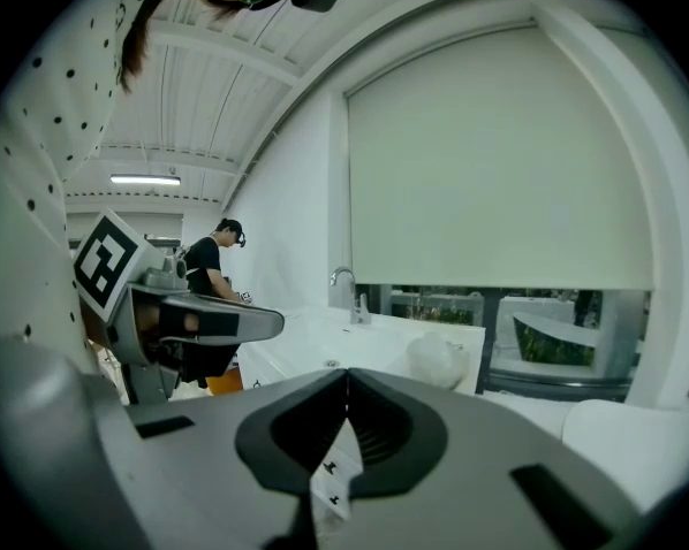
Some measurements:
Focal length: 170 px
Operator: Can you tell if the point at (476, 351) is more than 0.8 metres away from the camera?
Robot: No
